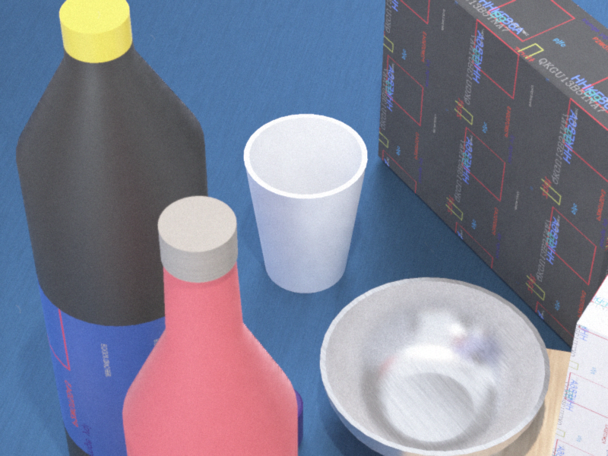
Please report the distance between the lens and the cup seen at (305, 222). No need to be exact.
It's 91 cm away.
What is the direct line distance between the cup seen at (305, 222) and the bowl seen at (434, 368)? No need to be exact.
Around 12 cm, point to point.
How far is the point at (442, 197) from where the picture was taken? No need to be exact.
Its depth is about 100 cm.
Is the bottle seen at (103, 213) nearer to the camera than the bowl seen at (434, 368), or the other way round?
I'd say the bottle.
